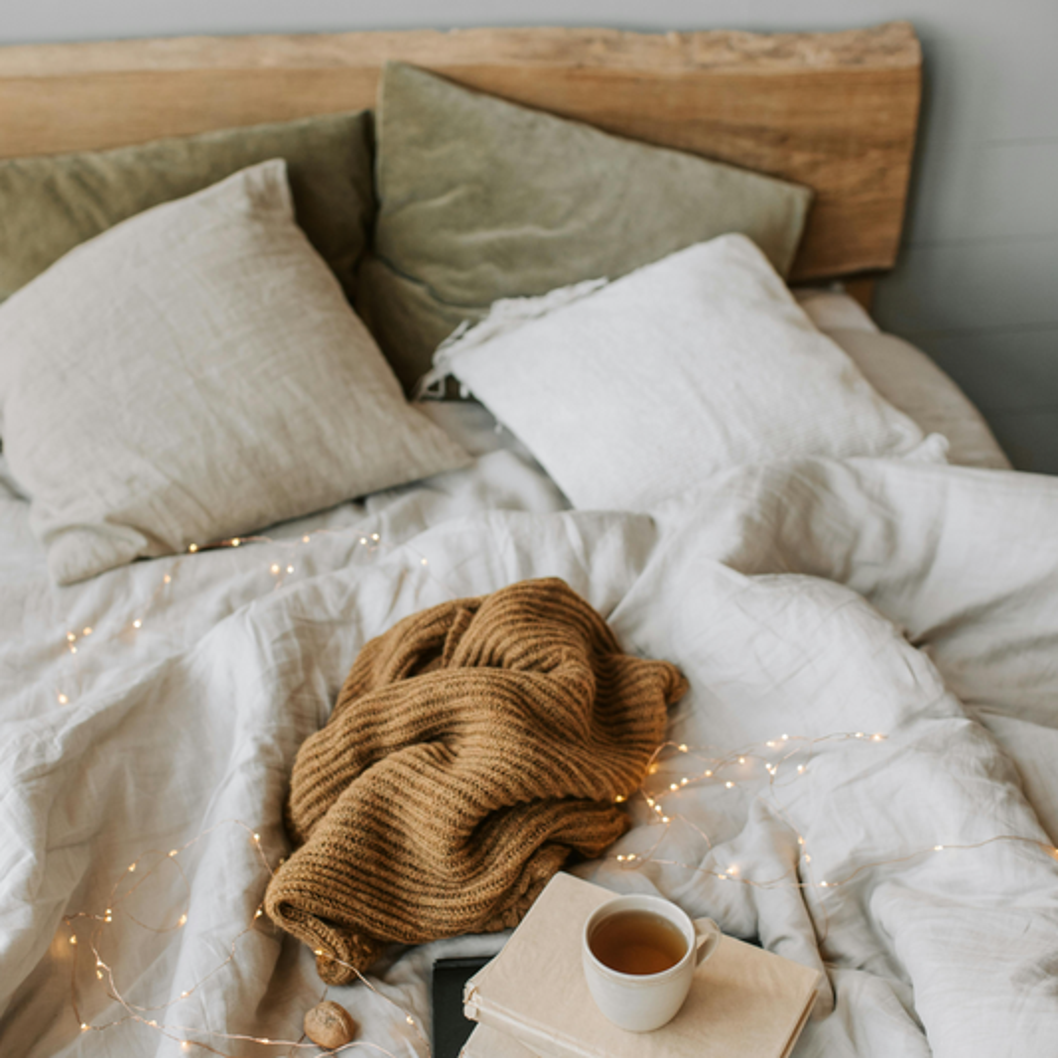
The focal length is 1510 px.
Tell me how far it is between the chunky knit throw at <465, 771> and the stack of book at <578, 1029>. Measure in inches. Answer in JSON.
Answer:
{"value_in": 8.8}
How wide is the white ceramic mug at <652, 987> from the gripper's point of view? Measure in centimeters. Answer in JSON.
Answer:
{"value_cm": 8.4}
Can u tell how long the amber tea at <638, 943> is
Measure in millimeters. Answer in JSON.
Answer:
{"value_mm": 65}
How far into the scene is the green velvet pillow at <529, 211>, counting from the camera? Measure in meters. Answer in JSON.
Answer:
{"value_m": 1.960}
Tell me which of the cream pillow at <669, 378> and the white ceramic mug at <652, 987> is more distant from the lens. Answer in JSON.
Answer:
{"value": "cream pillow"}
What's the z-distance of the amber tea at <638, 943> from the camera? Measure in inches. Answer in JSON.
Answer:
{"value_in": 39.9}
